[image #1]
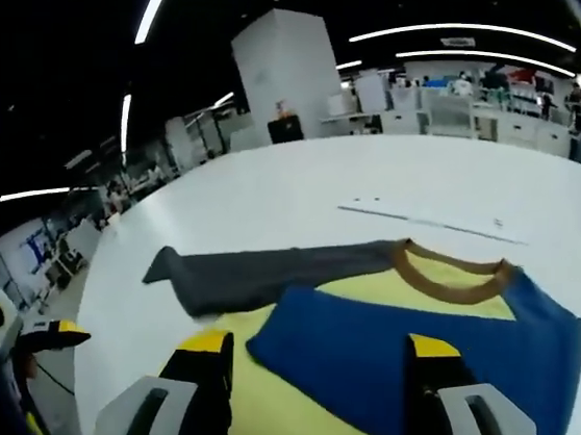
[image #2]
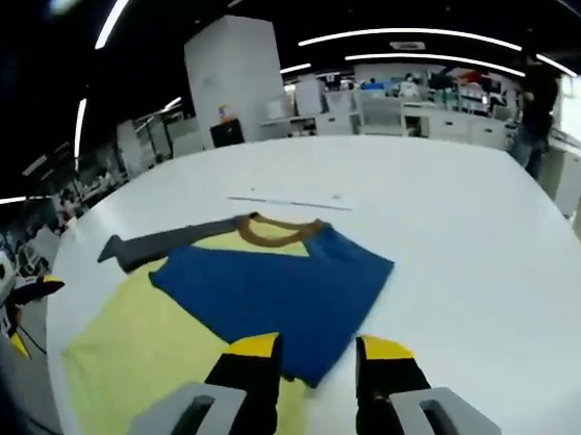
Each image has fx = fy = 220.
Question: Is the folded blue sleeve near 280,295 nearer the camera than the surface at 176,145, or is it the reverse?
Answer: The folded blue sleeve near 280,295

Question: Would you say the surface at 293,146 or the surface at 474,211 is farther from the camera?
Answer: The surface at 293,146

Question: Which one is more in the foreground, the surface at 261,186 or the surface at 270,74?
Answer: The surface at 261,186

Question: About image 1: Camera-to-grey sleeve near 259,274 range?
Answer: 25.5 cm

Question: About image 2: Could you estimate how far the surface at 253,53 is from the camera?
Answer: 257.4 cm

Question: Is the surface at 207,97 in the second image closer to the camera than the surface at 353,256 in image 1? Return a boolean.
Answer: False

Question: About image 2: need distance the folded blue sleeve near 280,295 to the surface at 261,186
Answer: 32.9 cm

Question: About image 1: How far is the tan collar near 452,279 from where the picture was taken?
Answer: 15.9 cm

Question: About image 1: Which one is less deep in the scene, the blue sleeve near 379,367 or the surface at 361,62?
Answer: The blue sleeve near 379,367

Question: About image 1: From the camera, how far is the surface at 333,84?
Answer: 283.2 cm

